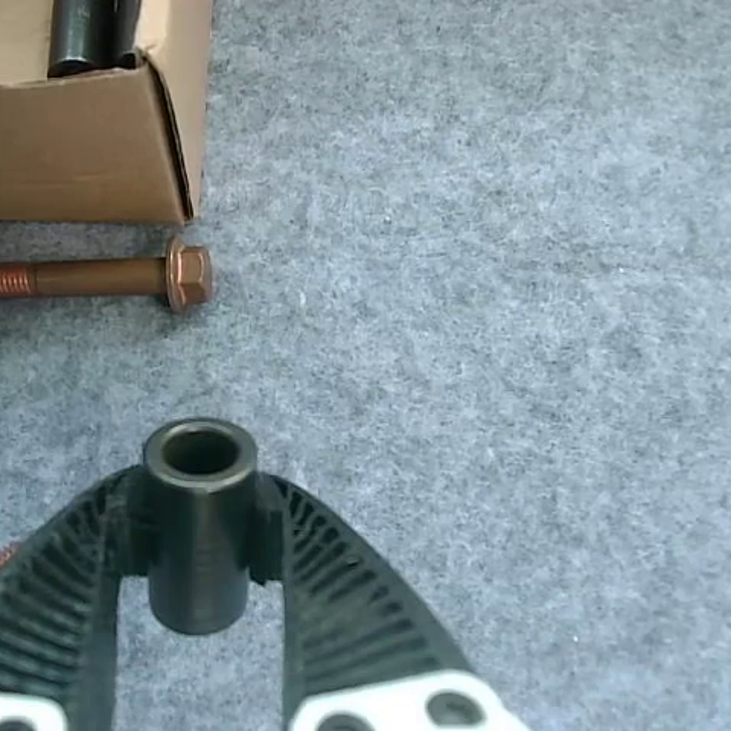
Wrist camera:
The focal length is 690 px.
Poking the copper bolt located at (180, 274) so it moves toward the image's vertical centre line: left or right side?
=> left
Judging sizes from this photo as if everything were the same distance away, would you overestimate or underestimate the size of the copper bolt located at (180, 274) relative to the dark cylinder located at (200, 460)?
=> underestimate
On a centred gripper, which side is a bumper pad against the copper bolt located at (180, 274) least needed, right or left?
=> right
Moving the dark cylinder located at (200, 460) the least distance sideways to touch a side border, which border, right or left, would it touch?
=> left
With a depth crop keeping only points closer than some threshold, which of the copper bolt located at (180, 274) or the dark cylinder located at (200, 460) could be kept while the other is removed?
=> the dark cylinder
